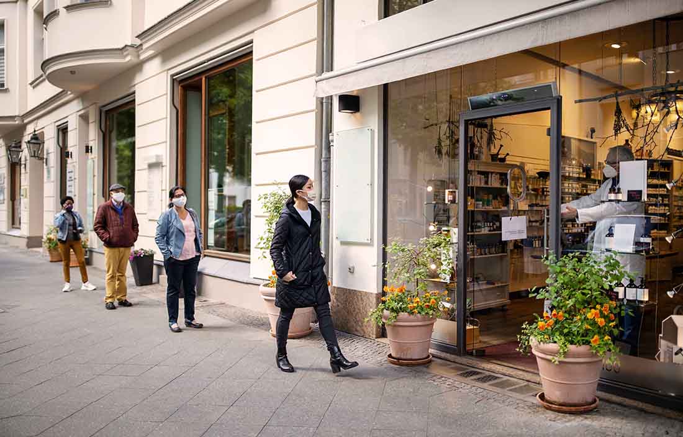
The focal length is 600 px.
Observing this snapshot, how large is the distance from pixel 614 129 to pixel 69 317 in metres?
7.26

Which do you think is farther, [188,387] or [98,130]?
[98,130]

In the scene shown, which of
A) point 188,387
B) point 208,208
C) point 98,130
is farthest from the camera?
point 98,130

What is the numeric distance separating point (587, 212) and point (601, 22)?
6.09 feet

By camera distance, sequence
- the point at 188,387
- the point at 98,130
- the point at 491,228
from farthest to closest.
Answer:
the point at 98,130, the point at 491,228, the point at 188,387

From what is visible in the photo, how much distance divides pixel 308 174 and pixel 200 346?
2.55m

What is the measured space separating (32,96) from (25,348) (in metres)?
15.9

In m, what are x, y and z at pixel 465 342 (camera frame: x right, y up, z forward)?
(1.27, -1.27, 6.12)

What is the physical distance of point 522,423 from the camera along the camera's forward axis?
4262 millimetres

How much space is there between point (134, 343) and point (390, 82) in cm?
410

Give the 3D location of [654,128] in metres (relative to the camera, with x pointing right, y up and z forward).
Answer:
(2.80, 0.80, 5.36)

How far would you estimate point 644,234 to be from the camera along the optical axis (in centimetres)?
528

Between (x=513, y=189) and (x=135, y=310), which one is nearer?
(x=513, y=189)

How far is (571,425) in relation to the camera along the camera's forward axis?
420cm

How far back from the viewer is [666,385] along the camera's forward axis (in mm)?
4594

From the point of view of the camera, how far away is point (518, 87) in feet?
19.1

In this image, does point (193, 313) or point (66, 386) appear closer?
point (66, 386)

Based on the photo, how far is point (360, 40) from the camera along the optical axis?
6.77m

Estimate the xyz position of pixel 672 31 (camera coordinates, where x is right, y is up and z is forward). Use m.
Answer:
(2.84, 1.61, 5.14)

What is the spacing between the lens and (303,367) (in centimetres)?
575

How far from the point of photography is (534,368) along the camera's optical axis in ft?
18.5

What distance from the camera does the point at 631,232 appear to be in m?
5.33

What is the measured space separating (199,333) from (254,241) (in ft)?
6.23
